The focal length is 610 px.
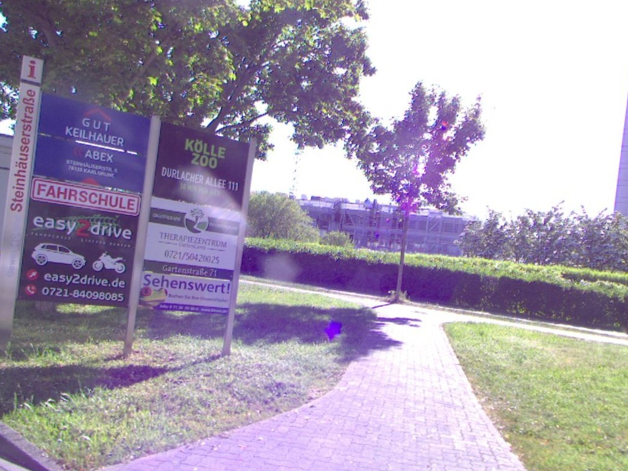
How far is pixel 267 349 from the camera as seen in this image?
9259 mm

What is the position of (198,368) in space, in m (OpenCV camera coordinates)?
(-1.41, 1.57, 7.45)

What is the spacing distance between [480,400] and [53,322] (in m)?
6.65

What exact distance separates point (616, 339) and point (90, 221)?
15998mm

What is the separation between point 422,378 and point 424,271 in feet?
55.2

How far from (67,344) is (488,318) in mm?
14535

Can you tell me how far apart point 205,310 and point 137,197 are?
165cm

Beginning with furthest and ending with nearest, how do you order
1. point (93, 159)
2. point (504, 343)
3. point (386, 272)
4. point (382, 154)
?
point (386, 272) → point (382, 154) → point (504, 343) → point (93, 159)

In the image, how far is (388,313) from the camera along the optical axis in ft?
58.4

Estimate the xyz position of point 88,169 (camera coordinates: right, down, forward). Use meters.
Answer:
(-2.61, -0.72, 7.27)

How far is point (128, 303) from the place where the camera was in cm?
745

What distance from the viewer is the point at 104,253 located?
733 cm

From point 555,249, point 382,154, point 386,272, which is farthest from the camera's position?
point 555,249

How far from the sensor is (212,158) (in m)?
7.97

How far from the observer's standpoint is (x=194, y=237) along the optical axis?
7920 millimetres

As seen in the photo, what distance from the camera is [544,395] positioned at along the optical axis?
804 cm

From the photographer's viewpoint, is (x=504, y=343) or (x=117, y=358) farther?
(x=504, y=343)

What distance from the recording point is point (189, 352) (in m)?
8.16

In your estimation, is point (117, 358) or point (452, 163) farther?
point (452, 163)

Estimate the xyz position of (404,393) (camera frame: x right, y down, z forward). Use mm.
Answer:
(1120, 1857, 7265)

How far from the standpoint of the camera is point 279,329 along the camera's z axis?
1114 cm

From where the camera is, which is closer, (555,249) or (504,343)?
(504,343)

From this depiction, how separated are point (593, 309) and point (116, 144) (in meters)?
19.5
